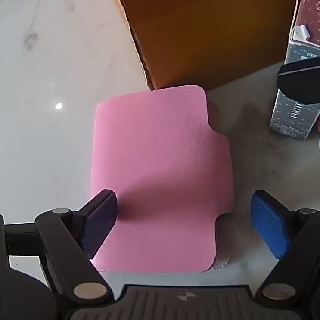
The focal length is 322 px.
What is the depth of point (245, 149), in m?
0.187
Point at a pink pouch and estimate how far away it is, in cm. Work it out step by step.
Location: (161, 173)
Edge pixels: (90, 183), (233, 177)
Apparent size = sqrt((233 - 90)^2 + (183 - 177)^2) = 143 px
Real size ≈ 7.6 cm
Distance = focal length * real size / apparent size = 322 * 7.6 / 143 = 17.1 cm
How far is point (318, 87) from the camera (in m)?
0.104
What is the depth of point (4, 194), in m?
0.193
